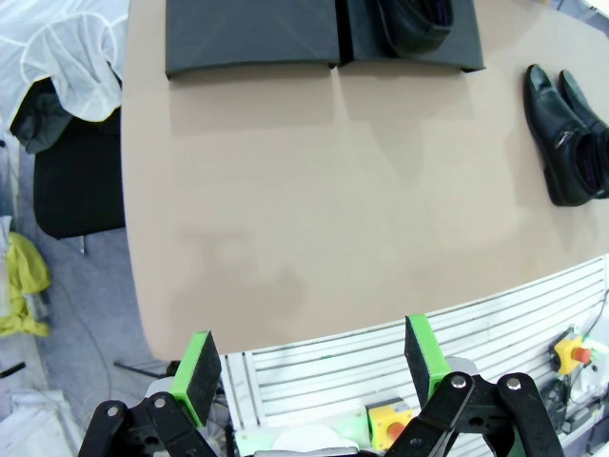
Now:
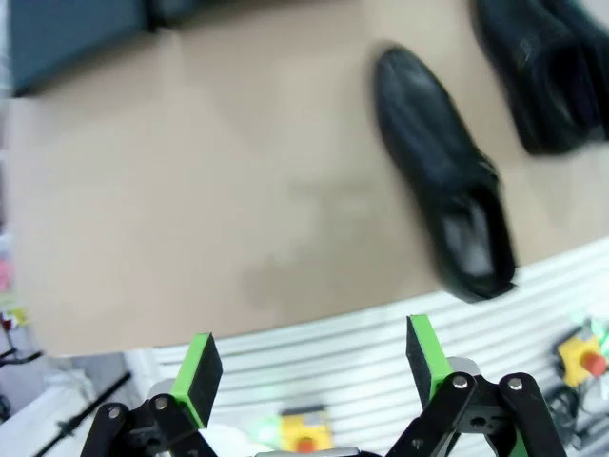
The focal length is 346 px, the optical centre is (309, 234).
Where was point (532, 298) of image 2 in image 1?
[539, 308]
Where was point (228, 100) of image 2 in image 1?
[386, 140]
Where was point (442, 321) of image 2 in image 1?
[481, 324]
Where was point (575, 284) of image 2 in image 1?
[563, 299]
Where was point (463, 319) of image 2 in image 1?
[495, 324]
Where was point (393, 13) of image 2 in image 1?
[483, 100]
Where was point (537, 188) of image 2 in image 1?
[556, 225]
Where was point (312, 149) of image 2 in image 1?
[441, 187]
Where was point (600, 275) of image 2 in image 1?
[579, 293]
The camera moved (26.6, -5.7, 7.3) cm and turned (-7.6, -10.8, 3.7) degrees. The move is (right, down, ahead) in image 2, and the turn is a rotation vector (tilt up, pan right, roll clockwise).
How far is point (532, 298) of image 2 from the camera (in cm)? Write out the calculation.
Same point in image 1: (539, 308)
Lens distortion: too large to triangulate
Estimated depth: about 48.7 cm
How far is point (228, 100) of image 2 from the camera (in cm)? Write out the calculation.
Same point in image 1: (386, 140)
Lens distortion: too large to triangulate
Estimated depth: about 34.2 cm
